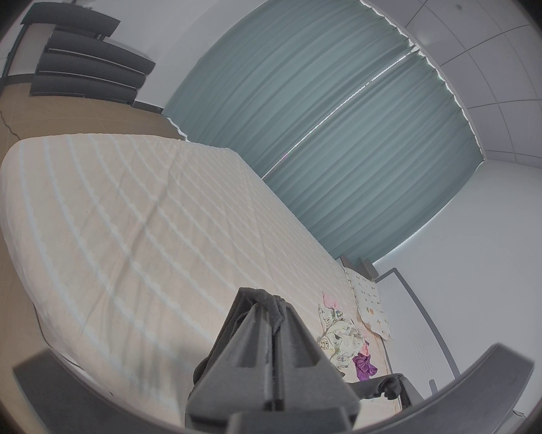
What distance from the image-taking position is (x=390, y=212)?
1.602 m

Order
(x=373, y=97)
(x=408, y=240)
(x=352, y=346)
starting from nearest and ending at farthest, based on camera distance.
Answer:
(x=352, y=346)
(x=373, y=97)
(x=408, y=240)

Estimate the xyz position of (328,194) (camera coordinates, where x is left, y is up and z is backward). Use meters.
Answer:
(-0.616, 0.247, -1.683)

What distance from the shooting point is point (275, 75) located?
4.544 feet

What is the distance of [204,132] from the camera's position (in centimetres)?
173.2

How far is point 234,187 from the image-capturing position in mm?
875

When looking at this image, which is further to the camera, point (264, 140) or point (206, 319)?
point (264, 140)

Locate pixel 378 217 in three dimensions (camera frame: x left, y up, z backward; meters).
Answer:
(-1.238, -0.006, -1.650)

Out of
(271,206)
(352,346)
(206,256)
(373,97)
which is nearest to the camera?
(206,256)

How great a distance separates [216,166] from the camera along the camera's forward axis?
878 millimetres

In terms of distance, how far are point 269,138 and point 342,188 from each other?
0.934m

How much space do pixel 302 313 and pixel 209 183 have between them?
2.193 feet

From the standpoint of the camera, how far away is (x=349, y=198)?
1.651 meters

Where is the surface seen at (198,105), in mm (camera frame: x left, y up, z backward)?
(882, 1357, -1631)

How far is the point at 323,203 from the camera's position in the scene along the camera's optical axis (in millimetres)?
1726

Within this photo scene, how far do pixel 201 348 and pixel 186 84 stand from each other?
2.506 metres

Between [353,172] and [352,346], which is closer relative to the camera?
[352,346]

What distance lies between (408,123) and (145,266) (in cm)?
226.8

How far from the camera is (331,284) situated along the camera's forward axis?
99.7cm

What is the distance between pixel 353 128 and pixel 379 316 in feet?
5.677

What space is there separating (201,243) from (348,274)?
1.464m

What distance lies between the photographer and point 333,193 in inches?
65.63

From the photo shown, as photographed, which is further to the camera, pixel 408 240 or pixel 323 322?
pixel 408 240
